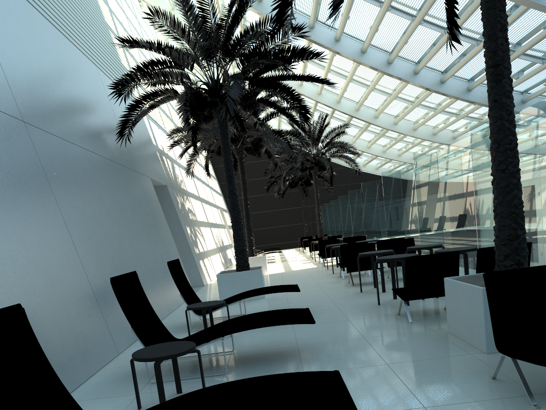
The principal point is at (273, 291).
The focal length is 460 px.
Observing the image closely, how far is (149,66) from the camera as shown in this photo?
32.5ft

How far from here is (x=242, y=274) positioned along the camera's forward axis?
1010cm

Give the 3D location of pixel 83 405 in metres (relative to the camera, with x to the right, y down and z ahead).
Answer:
(-1.80, 1.09, 4.42)

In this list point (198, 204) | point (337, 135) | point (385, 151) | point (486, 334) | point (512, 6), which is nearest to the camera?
point (486, 334)

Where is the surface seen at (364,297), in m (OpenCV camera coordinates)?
(1.70, 0.11, 8.66)

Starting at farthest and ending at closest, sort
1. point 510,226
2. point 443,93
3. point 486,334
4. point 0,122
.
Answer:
point 443,93
point 0,122
point 510,226
point 486,334

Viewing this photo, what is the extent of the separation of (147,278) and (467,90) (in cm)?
1309

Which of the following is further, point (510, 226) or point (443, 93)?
point (443, 93)

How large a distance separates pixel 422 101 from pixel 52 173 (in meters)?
15.7

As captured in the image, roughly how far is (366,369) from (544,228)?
3.64 m

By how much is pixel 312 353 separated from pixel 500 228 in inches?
94.1

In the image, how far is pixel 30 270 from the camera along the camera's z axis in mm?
4939

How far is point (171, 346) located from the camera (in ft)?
13.6

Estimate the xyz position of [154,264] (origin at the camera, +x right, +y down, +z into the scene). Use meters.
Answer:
(-2.49, -0.57, 9.74)

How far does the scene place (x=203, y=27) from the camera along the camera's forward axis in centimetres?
916

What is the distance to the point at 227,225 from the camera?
30.0m

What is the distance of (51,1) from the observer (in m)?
9.04

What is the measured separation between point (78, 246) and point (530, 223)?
20.7 ft

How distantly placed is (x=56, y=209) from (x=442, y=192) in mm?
7395

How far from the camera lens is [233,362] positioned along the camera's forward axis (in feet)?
17.4

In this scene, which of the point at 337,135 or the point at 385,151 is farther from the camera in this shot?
the point at 385,151

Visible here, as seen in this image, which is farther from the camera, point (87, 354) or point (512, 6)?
point (512, 6)

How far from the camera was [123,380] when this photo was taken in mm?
5128
